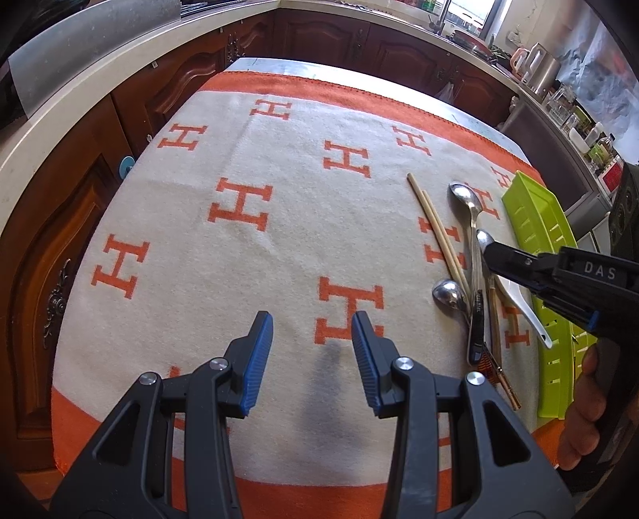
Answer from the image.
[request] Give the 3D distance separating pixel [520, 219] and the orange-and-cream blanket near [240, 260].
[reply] 311 mm
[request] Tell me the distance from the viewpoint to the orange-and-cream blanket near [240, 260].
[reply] 162 mm
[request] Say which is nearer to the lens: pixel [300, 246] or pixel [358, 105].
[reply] pixel [300, 246]
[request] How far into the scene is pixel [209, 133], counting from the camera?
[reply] 220 mm
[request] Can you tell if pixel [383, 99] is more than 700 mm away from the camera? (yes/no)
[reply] no
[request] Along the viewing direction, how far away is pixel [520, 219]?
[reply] 219 mm
